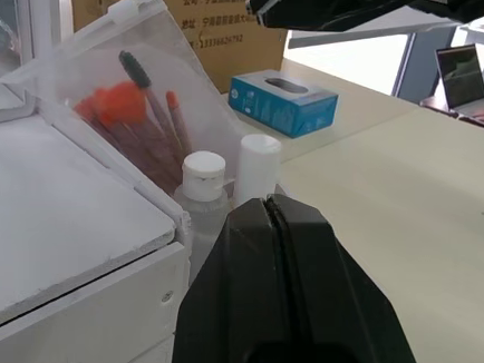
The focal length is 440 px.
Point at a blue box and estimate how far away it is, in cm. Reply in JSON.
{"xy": [298, 109], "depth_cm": 52.8}
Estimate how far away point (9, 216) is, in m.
0.178
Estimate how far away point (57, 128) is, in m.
0.240
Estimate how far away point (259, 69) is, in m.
0.690
